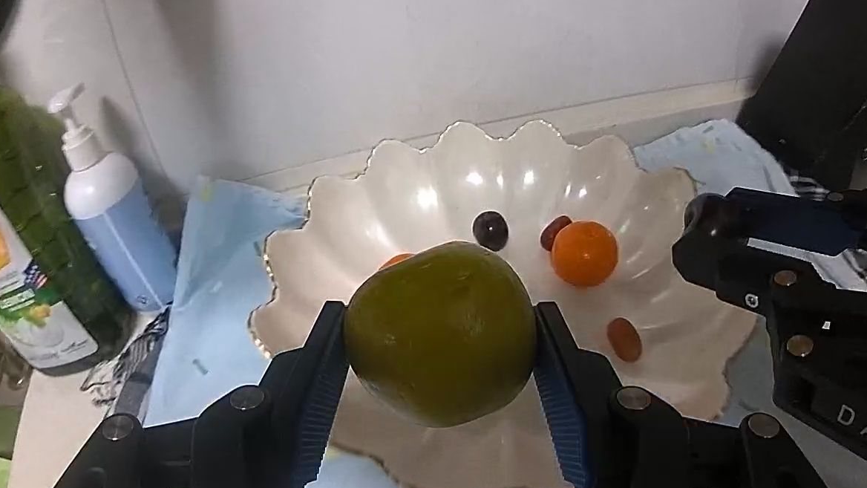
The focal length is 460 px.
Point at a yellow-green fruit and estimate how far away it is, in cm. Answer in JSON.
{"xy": [442, 328], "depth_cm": 9.2}
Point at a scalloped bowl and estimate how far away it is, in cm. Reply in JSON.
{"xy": [413, 197], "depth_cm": 34.1}
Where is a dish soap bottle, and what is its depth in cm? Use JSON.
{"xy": [108, 204], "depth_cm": 24.1}
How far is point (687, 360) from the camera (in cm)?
20.5
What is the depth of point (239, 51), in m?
0.28
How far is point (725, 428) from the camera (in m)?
0.07
